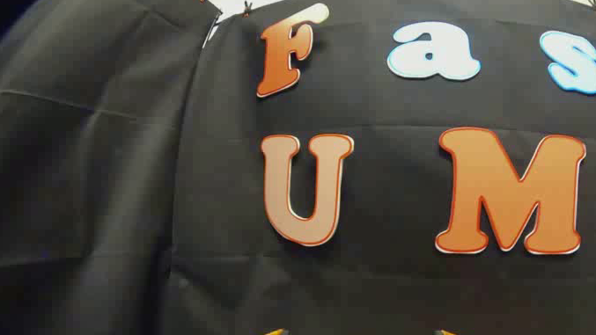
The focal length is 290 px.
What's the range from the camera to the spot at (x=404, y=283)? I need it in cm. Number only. 56.3
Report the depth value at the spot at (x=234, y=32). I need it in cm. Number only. 93.5
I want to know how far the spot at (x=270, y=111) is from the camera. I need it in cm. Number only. 80.9
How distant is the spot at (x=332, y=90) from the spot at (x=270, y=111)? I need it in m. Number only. 0.193
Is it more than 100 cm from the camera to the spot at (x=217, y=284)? no
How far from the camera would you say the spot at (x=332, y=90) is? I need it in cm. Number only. 72.1
